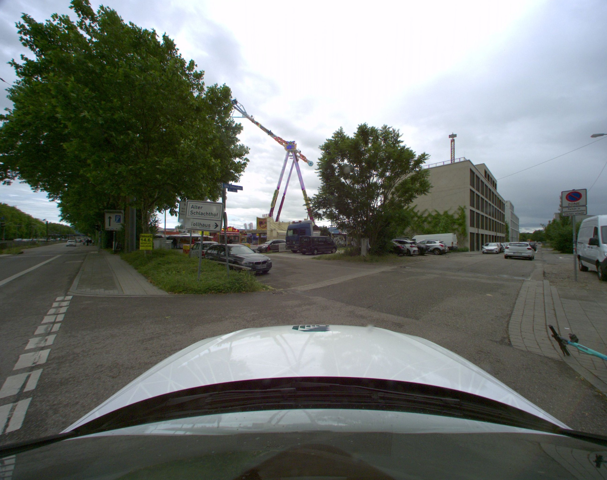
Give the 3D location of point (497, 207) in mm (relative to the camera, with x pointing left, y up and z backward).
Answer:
(-49059, 7872, -58550)

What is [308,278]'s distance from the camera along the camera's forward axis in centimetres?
981

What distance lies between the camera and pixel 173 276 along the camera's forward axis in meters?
7.91

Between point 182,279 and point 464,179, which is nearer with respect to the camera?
point 182,279

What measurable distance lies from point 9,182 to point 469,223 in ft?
175

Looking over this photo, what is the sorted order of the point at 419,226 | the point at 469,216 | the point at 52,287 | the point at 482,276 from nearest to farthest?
1. the point at 52,287
2. the point at 482,276
3. the point at 469,216
4. the point at 419,226

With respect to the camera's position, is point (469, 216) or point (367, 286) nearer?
point (367, 286)

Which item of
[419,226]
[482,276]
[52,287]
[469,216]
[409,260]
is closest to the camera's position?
[52,287]

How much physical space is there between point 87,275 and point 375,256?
15829 mm

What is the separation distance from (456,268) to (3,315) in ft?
51.1

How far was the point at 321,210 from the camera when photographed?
663 inches

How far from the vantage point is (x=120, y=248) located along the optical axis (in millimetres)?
22717

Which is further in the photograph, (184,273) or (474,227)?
(474,227)

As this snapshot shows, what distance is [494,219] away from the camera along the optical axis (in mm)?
54505

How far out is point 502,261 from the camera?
1585cm

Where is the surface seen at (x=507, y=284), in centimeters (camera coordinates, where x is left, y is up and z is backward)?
(-679, -153, -774)

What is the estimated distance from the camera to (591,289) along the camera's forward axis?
6.81m

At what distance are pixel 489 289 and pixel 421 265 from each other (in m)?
6.23

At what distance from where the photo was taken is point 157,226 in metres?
23.7

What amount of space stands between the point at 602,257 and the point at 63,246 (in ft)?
274

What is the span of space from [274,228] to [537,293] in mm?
37222

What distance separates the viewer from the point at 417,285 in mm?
7784

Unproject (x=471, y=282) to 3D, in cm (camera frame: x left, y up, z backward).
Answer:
(-579, -153, -804)
